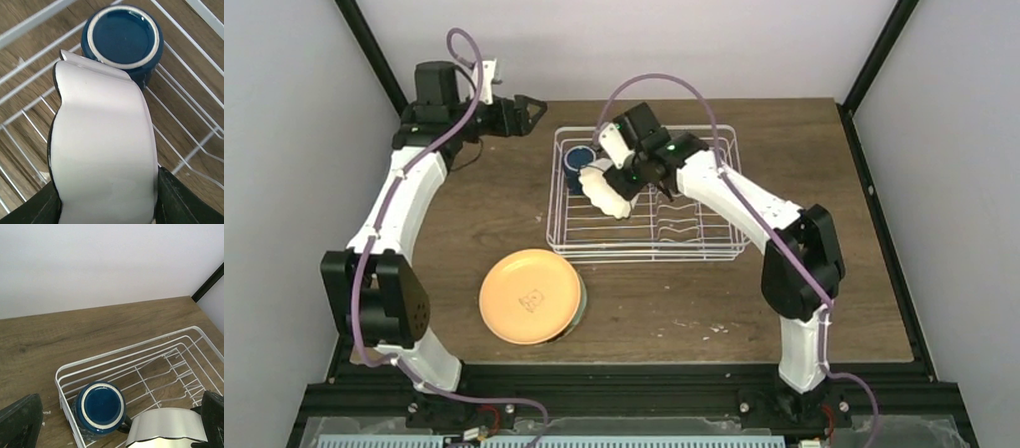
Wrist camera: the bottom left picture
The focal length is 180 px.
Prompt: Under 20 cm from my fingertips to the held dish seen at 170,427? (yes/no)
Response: Yes

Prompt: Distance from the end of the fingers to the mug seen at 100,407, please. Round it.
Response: About 21 cm

